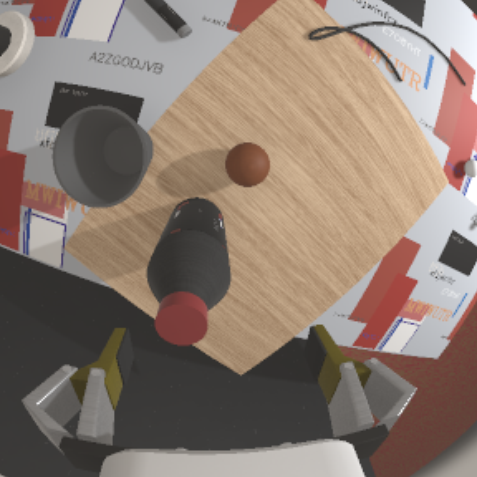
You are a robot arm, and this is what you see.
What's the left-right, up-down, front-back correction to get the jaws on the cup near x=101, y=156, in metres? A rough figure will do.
left 0.12, up 0.10, forward 0.18
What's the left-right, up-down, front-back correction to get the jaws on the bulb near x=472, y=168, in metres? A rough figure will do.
right 0.37, up 0.11, forward 0.15
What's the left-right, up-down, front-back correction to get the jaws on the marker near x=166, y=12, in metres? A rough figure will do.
left 0.05, up 0.25, forward 0.17
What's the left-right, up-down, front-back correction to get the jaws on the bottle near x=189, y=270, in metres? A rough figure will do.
left 0.02, up 0.03, forward 0.04
